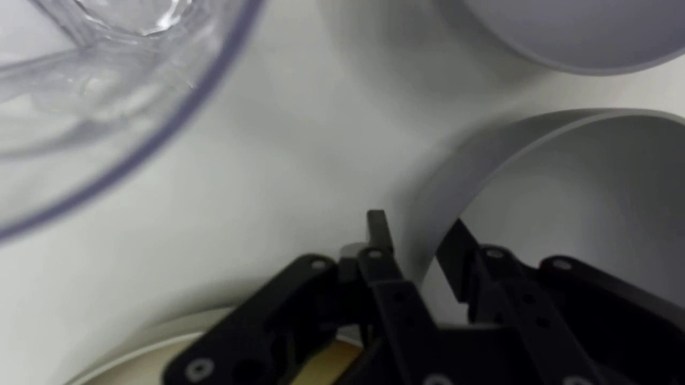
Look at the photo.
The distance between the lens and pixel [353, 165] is 210 mm.
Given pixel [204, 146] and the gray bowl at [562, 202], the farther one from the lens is the gray bowl at [562, 202].
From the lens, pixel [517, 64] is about 211 mm away.
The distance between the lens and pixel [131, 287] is 207 mm.
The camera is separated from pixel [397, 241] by 234 mm.
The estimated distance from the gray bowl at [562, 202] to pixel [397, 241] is 105 mm.
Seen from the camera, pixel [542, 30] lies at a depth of 197 mm.
